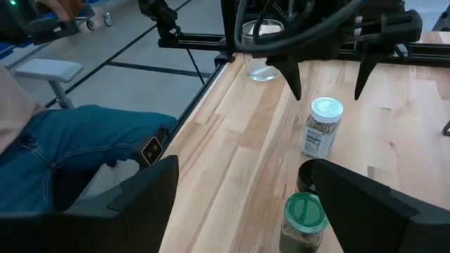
**Question:** If the two objects were slid sideways until they lined up along the camera's line of sight, which would block the other from view, the green-lidded jar at column 305, row 222 or the white-lidded spice jar at column 327, row 108?
**Answer:** The green-lidded jar

**Question:** In a camera frame with z pointing forward, is the z-offset from the white-lidded spice jar at column 327, row 108 to the green-lidded jar at column 305, row 222 negative or positive?
**Answer:** Negative

**Question:** Would the green-lidded jar at column 305, row 222 get closer to the centre if the camera's view shifted right?
**Answer:** Yes

**Question:** What sign is the white-lidded spice jar at column 327, row 108's horizontal offset from centre if rightward counts as positive, positive or negative?
**Answer:** Positive

